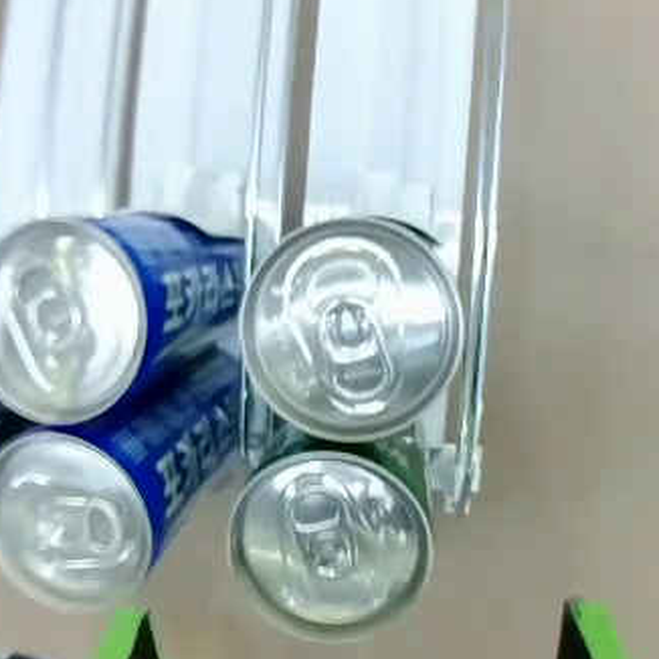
(1) How wide is the green cans from the gripper's point of view?
A) 4.7 cm
B) 14.2 cm
C) 8.2 cm
Solution: A
(2) Camera-to-green cans range?
A) 26.6 cm
B) 17.6 cm
Solution: B
